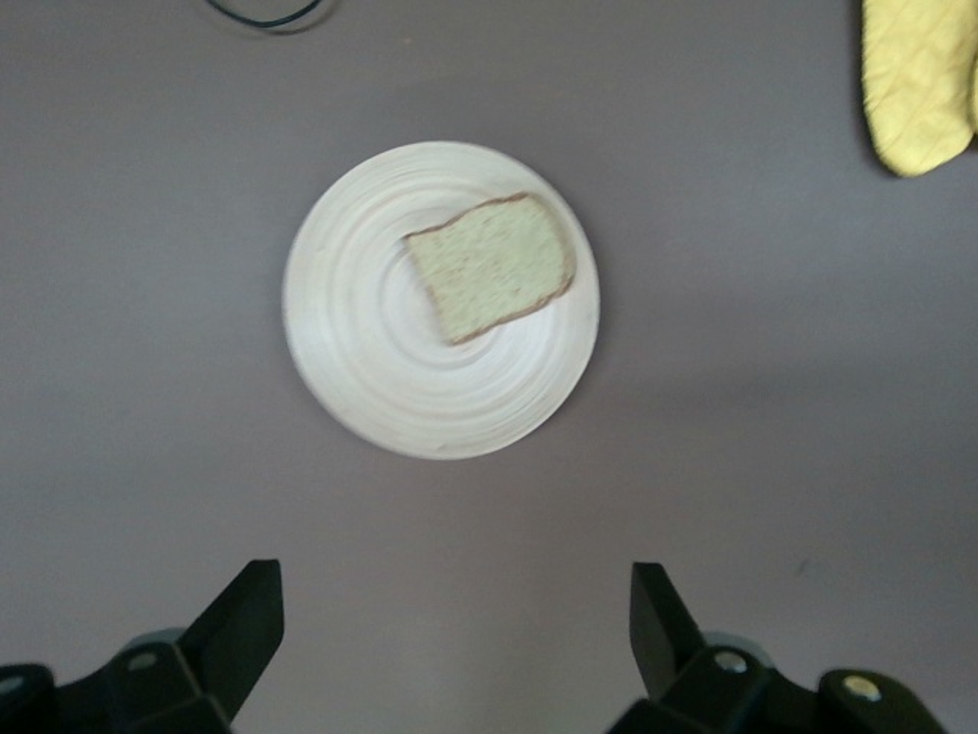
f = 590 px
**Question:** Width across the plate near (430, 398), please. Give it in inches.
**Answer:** Just about 12.2 inches.

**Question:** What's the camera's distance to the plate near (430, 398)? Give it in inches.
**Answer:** 24.0 inches or so.

